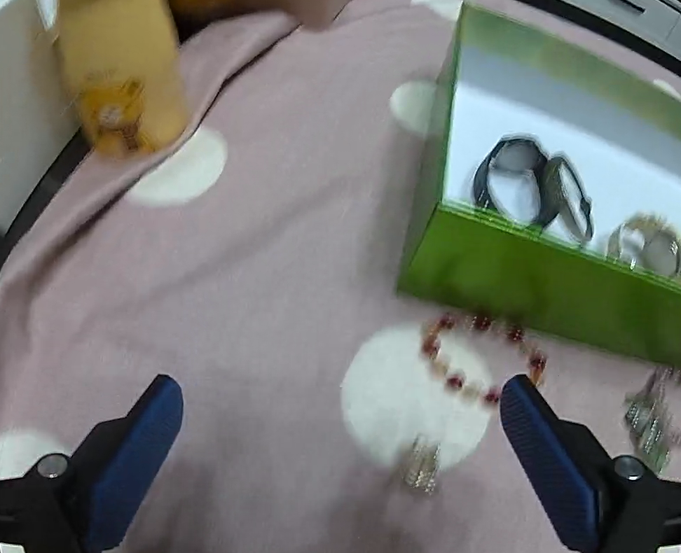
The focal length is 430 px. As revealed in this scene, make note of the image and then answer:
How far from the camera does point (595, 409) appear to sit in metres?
0.196

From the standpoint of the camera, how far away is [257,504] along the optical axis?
160mm

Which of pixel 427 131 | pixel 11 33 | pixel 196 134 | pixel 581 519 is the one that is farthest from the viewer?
pixel 427 131

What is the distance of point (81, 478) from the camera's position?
0.066 metres

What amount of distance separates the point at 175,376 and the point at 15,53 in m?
0.197

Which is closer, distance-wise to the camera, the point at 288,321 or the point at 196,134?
the point at 288,321

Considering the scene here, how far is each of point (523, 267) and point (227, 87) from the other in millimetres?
234

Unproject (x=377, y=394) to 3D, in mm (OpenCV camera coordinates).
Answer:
(17, 54, 191)

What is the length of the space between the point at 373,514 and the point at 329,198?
16.7cm

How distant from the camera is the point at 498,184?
264mm

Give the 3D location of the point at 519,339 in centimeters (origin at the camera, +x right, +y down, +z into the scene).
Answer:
(9.3, 3.4, 21.0)

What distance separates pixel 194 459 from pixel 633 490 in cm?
16.2

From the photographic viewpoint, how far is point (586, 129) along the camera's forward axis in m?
0.308

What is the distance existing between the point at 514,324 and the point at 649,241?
0.418 ft

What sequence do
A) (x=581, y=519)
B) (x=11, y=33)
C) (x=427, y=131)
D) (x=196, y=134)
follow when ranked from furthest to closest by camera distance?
(x=427, y=131), (x=196, y=134), (x=11, y=33), (x=581, y=519)

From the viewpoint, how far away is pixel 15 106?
0.180 m

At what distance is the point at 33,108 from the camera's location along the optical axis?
19.6 centimetres

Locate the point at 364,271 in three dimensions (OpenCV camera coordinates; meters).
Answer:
(0.012, -0.003, 0.221)

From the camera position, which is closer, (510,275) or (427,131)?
(510,275)

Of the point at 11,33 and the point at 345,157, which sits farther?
the point at 345,157

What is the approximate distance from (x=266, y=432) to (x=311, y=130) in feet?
0.611

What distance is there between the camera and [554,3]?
143.0 cm

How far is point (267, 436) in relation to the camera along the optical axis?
0.575ft
